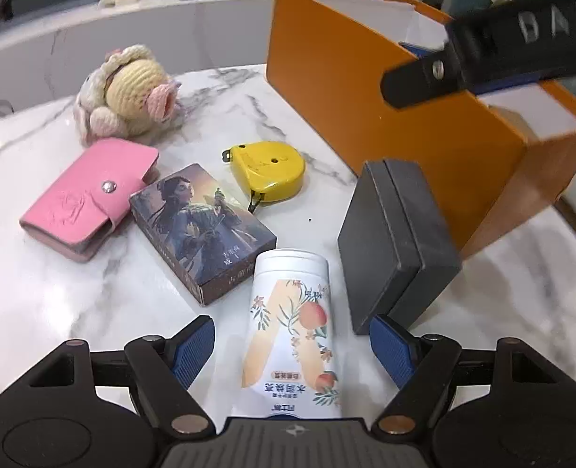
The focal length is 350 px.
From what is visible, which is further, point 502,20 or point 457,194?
point 457,194

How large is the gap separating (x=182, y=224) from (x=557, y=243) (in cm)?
33.6

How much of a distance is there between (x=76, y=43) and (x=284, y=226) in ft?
3.660

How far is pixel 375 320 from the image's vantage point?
0.132m

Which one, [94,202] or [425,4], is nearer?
[94,202]

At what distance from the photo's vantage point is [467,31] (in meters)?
0.074

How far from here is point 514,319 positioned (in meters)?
0.214

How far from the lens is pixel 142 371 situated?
7.8 centimetres

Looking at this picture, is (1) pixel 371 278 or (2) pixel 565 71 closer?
(2) pixel 565 71

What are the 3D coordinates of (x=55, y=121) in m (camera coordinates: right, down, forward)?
(-0.249, -0.121, 0.304)

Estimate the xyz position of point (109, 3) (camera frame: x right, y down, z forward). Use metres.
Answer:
(-0.634, -0.813, 0.929)

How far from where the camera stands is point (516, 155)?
153 mm

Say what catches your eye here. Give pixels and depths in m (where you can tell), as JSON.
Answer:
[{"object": "white canister", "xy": [292, 337]}, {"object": "bench", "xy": [11, 300], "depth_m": 0.178}]

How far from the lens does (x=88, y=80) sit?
0.265 metres

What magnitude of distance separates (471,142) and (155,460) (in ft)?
0.664

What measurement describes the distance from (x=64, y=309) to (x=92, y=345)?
33 mm

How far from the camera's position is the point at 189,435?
57 millimetres

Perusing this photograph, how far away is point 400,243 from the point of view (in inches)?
5.89
